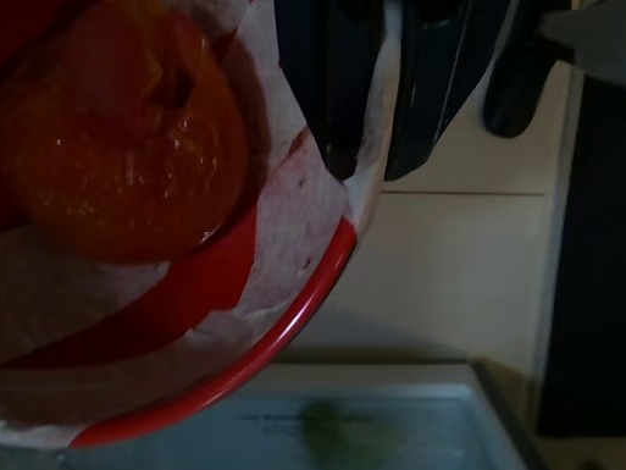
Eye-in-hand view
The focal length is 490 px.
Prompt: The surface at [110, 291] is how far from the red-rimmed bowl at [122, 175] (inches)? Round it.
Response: 2 in.

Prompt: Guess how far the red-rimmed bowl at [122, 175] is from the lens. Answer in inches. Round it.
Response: 6 in.

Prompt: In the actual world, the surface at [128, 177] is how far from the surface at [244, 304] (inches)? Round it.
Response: 2 in.

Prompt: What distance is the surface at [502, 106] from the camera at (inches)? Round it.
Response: 24 in.

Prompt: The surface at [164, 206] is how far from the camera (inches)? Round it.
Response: 6 in.

